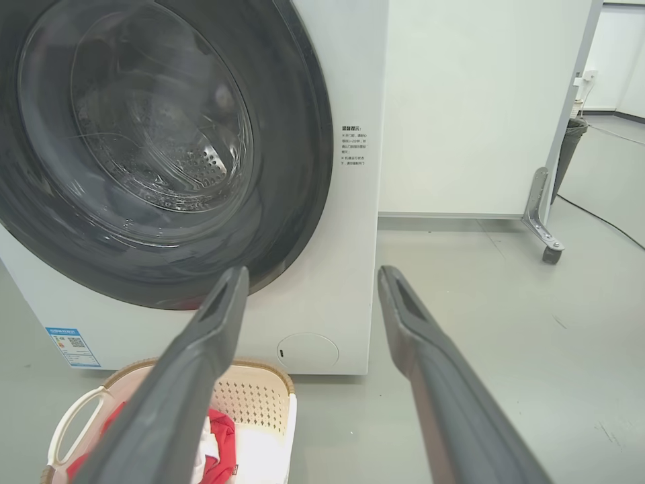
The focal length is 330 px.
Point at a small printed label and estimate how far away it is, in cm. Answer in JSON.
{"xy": [353, 140], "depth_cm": 38.5}
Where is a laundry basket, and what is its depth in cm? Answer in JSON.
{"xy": [254, 388], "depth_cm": 52.1}
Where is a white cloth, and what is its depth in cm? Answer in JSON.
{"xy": [209, 451], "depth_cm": 46.3}
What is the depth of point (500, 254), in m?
1.021
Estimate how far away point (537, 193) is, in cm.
101.9
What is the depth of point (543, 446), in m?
0.516
